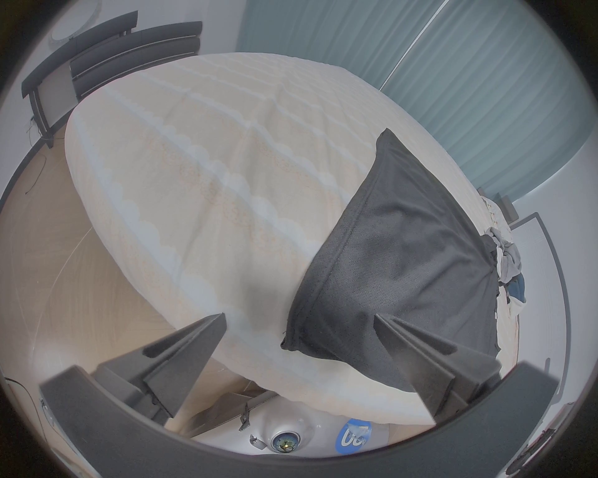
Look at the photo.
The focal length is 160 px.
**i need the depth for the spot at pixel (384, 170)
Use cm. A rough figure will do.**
21 centimeters

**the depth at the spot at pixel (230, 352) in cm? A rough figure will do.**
9 centimeters

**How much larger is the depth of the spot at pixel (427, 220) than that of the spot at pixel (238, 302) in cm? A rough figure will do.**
10 centimeters

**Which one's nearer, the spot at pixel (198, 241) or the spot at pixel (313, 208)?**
the spot at pixel (198, 241)

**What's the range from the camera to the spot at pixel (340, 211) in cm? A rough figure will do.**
15 centimeters

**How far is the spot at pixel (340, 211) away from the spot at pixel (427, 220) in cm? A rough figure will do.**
15 centimeters

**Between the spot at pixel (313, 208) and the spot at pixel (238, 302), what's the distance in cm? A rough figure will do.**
10 centimeters

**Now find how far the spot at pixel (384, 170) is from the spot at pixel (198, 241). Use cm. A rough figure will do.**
25 centimeters

